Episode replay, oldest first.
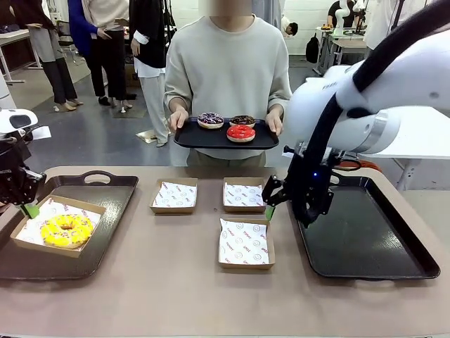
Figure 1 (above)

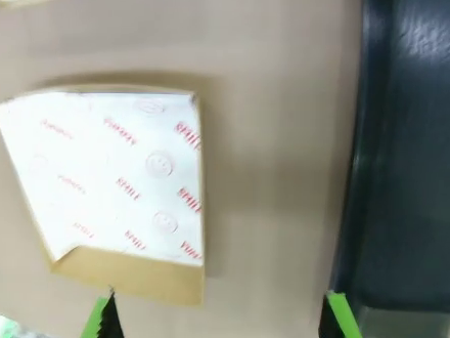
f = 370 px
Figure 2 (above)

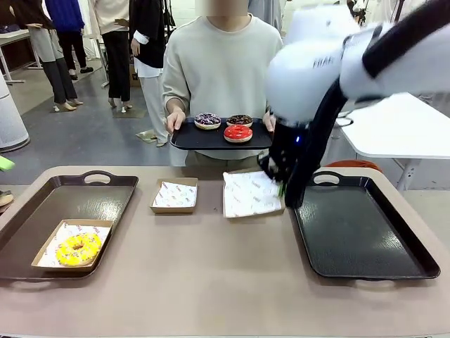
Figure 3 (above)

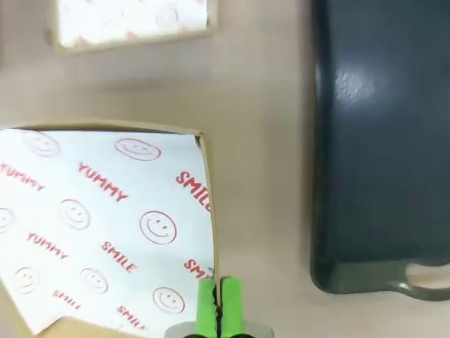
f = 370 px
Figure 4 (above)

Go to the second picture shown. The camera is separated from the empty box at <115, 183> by 242 mm.
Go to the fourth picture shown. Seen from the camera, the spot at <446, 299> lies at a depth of 305 mm.
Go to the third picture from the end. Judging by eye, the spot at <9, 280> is 332 mm from the camera.
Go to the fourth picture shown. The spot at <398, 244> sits 325 mm from the camera.
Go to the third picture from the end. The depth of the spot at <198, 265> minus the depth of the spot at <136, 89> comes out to 54 mm.
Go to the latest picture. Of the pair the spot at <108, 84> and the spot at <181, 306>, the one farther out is the spot at <108, 84>.
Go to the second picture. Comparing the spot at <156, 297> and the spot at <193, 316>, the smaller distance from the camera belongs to the spot at <156, 297>.
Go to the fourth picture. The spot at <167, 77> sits 297 mm from the camera.
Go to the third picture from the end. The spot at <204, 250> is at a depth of 249 mm.
